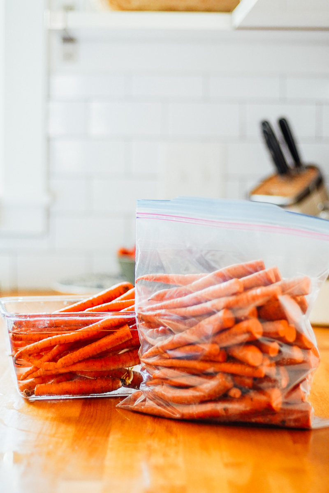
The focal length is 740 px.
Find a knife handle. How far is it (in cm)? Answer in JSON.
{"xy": [274, 148], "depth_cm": 151.9}
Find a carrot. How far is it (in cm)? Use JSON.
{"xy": [225, 302], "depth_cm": 86.1}
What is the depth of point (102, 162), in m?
1.648
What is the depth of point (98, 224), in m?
1.660
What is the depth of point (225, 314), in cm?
86.0
